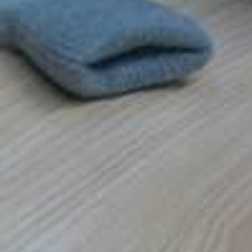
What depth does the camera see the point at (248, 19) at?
Depth: 381 millimeters.
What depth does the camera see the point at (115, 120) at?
Depth: 251 millimeters.
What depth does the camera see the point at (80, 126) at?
Depth: 242 millimeters.
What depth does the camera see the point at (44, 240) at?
Depth: 180 millimeters.
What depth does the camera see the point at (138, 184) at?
Depth: 215 millimeters.
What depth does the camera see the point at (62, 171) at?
Depth: 212 millimeters.
